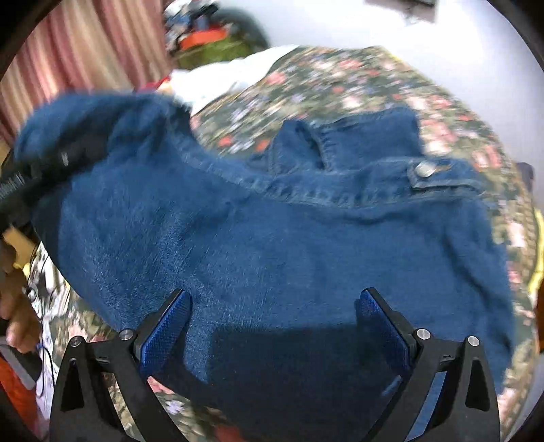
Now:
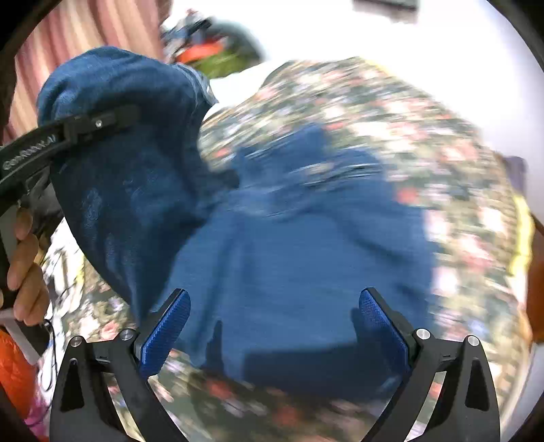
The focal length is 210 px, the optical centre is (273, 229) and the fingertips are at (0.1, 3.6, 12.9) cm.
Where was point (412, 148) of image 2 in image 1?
[447, 150]
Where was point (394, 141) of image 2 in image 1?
[433, 142]
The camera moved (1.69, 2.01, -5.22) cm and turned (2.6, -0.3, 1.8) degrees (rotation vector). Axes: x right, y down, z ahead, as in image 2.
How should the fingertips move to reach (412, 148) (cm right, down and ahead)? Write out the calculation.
In image 1: (447, 150)
Lens distortion: too large to triangulate
Depth by eye ≈ 23.0 cm
Right of the camera ≈ 19.5 cm
Down from the camera ≈ -11.4 cm
From the fingertips = (right, down, depth) - fingertips = (19.5, -11.4, 23.0) - (0.1, 3.6, 12.9) = (19.4, -15.0, 10.1) cm
Is that point where the fingertips would close? no
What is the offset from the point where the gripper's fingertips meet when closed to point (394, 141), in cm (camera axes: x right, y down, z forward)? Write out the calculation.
In image 1: (433, 142)
Lens distortion: too large to triangulate
Depth by eye ≈ 24.2 cm
Right of the camera ≈ 17.2 cm
Down from the camera ≈ -12.4 cm
From the fingertips = (right, down, depth) - fingertips = (17.2, -12.4, 24.2) - (0.1, 3.6, 12.9) = (17.1, -16.0, 11.3) cm
Is that point where the fingertips would close? no
